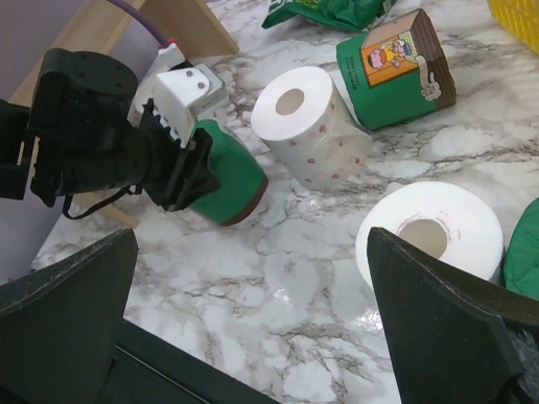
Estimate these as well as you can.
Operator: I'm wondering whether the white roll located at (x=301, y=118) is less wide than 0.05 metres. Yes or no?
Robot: No
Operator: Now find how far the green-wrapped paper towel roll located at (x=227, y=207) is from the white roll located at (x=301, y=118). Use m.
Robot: Approx. 0.165 metres
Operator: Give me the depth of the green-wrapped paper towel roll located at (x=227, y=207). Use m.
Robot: Approx. 0.546 metres
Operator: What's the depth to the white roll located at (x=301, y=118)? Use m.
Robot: Approx. 0.454 metres
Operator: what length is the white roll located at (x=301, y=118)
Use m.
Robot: Approx. 0.150 metres
